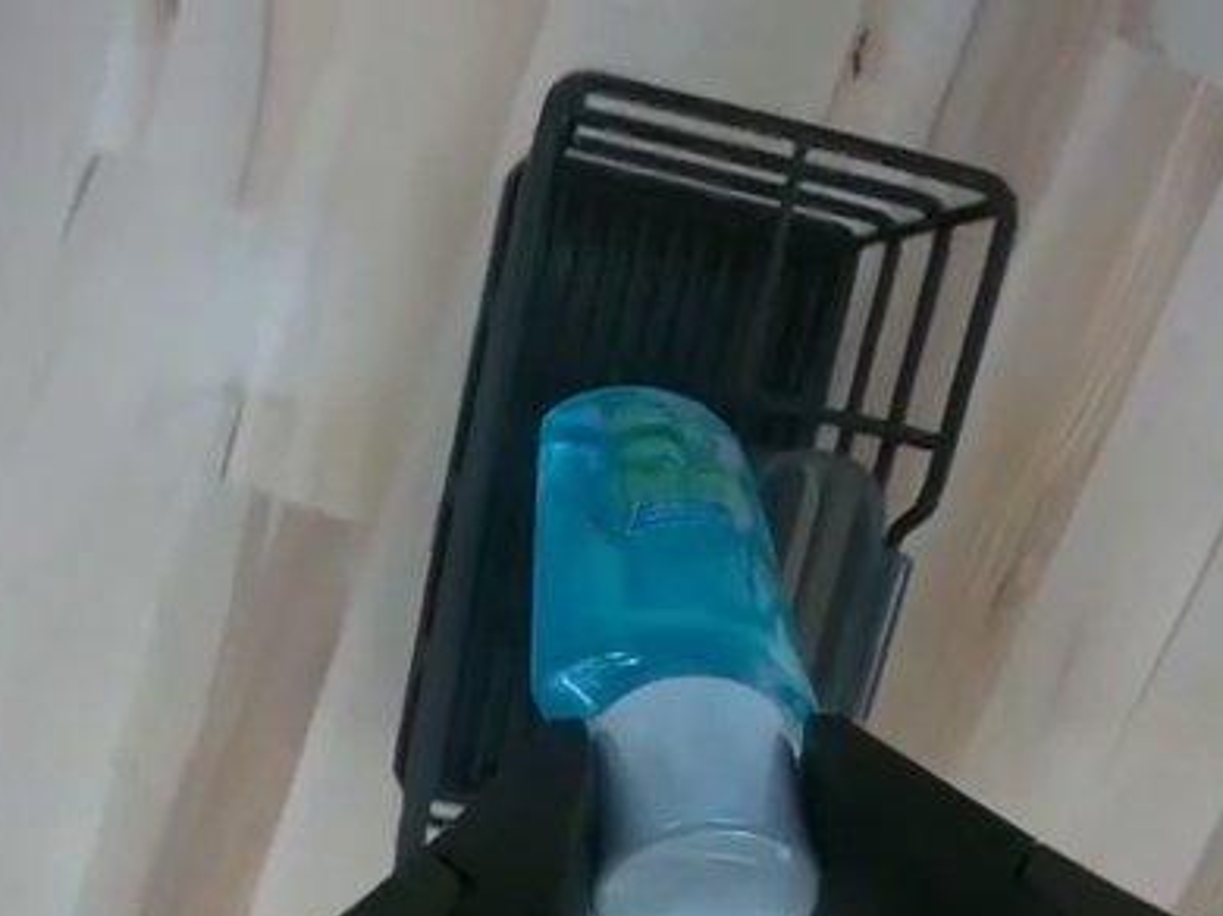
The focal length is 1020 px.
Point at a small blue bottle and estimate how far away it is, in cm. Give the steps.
Location: (663, 663)
Endpoints: (540, 709), (792, 641)
Size in pixels = √((792 − 540)² + (709 − 641)²) = 261 px
True size ≈ 3.0 cm
Depth = focal length × true size / size in pixels = 1020 × 3.0 / 261 = 11.7 cm
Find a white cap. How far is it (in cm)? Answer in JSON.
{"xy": [707, 876], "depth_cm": 9.4}
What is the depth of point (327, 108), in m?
0.23
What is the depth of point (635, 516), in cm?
13.4
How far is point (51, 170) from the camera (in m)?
0.23
